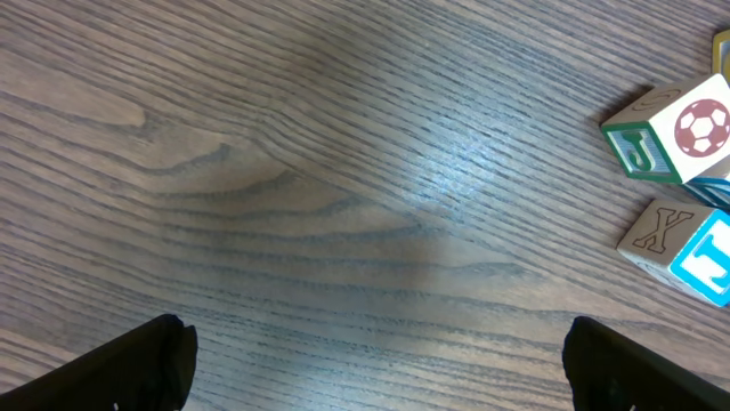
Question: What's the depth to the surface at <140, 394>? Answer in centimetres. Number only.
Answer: 7.8

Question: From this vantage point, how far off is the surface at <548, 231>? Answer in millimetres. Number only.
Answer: 172

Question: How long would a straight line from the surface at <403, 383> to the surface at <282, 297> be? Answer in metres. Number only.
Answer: 0.073

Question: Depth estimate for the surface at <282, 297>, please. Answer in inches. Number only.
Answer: 6.9

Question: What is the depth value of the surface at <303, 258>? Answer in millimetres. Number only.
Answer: 172

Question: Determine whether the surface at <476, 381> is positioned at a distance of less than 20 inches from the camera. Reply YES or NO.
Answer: YES

